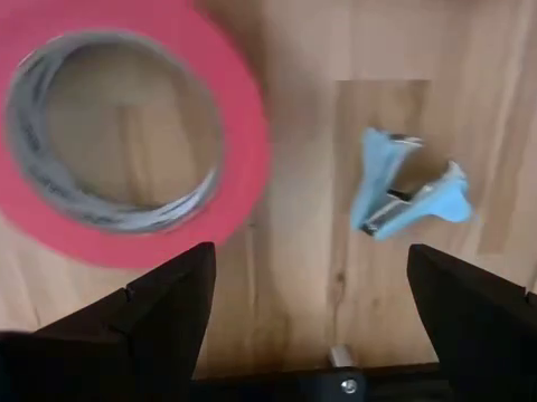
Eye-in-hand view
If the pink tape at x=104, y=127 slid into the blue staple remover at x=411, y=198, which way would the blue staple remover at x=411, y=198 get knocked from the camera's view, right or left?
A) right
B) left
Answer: A)
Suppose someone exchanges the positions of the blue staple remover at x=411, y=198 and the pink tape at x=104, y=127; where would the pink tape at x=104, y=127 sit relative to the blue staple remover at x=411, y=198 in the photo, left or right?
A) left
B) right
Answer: B)
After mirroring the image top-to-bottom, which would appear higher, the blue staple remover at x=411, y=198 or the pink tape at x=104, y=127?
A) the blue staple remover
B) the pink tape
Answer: A)
